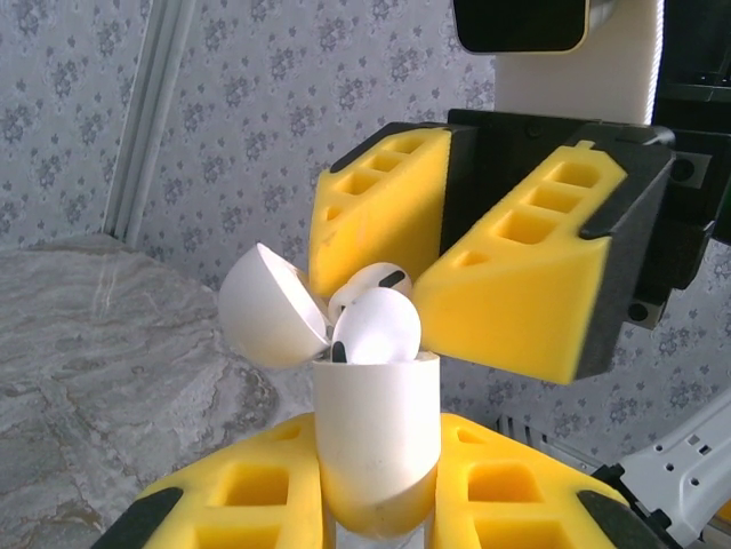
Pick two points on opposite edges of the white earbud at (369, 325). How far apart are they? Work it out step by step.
Actual size ≈ 1.4 cm
Edge pixels: (336, 325), (419, 325)
Size in the image = 419 - 336 = 83 px
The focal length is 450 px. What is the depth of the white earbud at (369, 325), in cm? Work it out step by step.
Depth = focal length × actual size / size in the image = 450 × 1.4 / 83 = 7.6 cm
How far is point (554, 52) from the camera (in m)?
0.131
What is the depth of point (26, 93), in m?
0.546
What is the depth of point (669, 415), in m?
0.673
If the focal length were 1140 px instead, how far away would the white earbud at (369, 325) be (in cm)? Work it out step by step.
Depth = focal length × actual size / size in the image = 1140 × 1.4 / 83 = 19.2 cm
